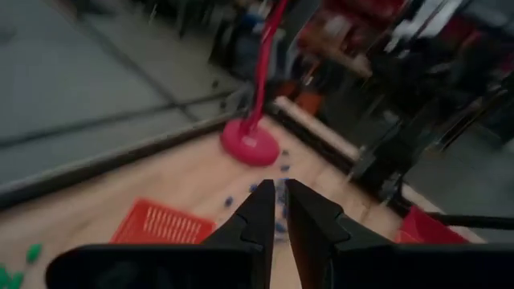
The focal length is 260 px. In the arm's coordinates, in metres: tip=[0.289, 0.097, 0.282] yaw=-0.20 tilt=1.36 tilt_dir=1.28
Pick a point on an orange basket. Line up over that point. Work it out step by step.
Orange basket: pixel (154, 224)
Going straight down, the gripper lands: below the image
Error right in the image ≈ -0.056 m
Error up in the image ≈ 0.158 m
Image right, in the arm's axes = (cos(yaw), sin(yaw)) = (cos(-0.20), sin(-0.20)) = (0.980, -0.199)
Image up, in the arm's axes = (-sin(yaw), cos(yaw)) = (0.199, 0.980)
Move = error right × image right + error up × image up = -0.056 × (0.980, -0.199) + 0.158 × (0.199, 0.980) = (-0.023, 0.166) m
New position = tip + move = (0.289, 0.097) + (-0.023, 0.166) = (0.266, 0.263) m
Length of the move = √((-0.023)² + 0.166²) = 0.168 m
Already lined up (within 0.02 m)? 0.168 ≥ 0.02, so no
